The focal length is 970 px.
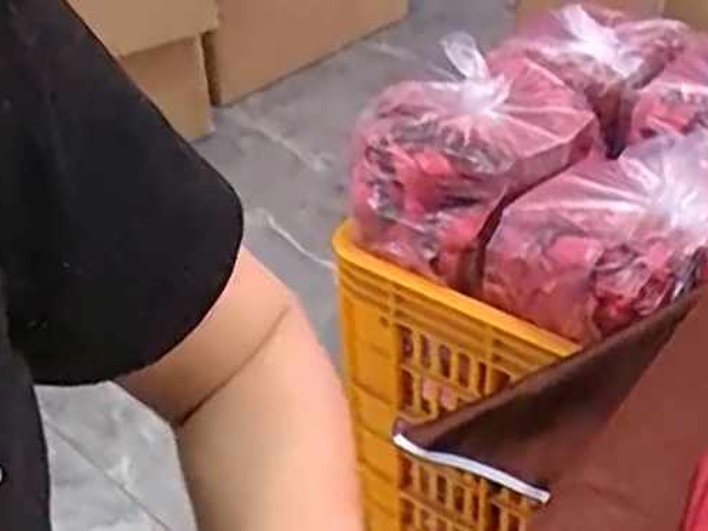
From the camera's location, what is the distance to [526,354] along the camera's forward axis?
0.753m

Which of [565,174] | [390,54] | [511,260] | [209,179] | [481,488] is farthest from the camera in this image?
[390,54]

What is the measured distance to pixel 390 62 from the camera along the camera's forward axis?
2289mm

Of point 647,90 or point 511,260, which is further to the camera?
point 647,90

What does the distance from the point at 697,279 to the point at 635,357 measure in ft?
0.357

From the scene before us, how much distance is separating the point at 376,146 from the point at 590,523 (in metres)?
0.418

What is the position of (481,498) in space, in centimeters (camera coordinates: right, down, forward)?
(12.2, 22.3, 91.9)

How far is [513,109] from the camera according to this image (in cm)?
85.4

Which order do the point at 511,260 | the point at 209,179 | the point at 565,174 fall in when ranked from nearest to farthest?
the point at 209,179 < the point at 511,260 < the point at 565,174

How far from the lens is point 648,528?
0.436 m

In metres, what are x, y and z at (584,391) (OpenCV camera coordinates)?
(0.192, 0.105, 0.799)

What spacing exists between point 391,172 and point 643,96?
0.259 meters

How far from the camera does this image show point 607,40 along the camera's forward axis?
935 mm

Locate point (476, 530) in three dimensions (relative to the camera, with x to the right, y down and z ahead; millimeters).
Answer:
(118, 257, 935)

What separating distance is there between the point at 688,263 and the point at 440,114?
23.8cm

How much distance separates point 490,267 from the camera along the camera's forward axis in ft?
2.479

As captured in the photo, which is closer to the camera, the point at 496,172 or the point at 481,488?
the point at 496,172

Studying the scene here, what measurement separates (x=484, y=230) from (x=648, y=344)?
0.155 meters

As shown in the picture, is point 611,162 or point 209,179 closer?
point 209,179

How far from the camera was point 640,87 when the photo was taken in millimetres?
891

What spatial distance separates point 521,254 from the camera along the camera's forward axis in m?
0.717

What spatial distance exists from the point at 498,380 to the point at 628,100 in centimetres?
28.8

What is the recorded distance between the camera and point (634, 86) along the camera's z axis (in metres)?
0.893
